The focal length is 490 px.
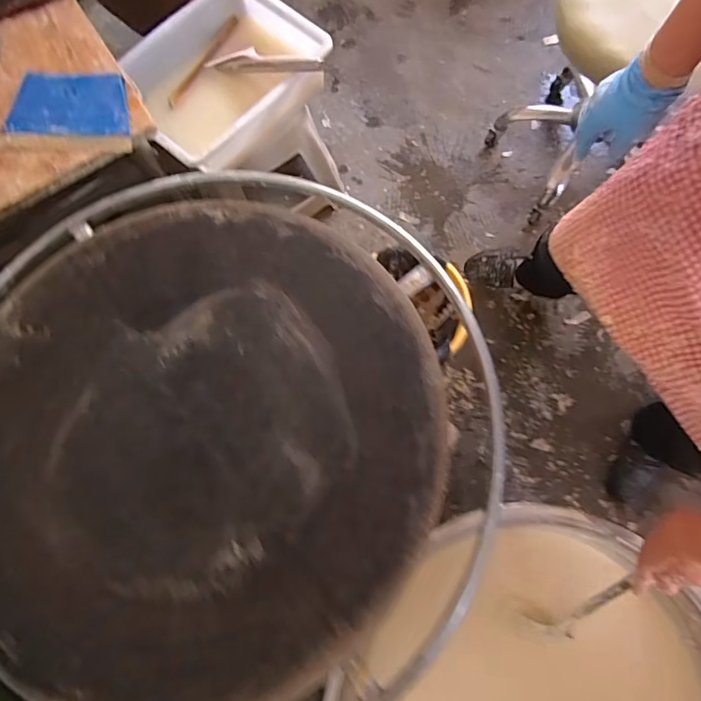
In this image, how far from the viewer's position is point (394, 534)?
0.53 metres

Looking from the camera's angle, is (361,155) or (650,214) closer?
(650,214)

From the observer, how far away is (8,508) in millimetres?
586

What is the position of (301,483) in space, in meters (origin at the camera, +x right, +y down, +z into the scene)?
(-0.050, 0.146, 0.565)

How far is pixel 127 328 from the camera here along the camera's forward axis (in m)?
0.64

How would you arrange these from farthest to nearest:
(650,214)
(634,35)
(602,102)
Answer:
(634,35) → (650,214) → (602,102)

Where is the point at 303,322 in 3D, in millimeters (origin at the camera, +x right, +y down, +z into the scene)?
(-52, -35, 605)

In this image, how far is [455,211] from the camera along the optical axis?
1.24 meters

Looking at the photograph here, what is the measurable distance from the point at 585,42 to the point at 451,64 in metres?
0.61

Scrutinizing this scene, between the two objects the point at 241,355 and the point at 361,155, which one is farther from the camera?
the point at 361,155

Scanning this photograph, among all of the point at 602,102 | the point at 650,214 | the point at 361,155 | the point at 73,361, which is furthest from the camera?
the point at 361,155

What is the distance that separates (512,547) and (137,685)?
52.6 cm

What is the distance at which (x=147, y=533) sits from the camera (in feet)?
1.86

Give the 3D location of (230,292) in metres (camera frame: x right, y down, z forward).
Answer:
(-0.144, -0.073, 0.633)

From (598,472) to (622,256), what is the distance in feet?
2.05

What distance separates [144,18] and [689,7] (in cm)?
138.5

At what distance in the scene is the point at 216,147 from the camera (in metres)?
0.87

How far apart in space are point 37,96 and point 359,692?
88.8 centimetres

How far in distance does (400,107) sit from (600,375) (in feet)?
2.93

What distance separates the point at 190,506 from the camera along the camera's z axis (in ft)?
1.87

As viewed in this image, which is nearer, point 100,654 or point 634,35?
point 100,654

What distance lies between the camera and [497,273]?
3.629ft

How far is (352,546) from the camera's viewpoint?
539mm
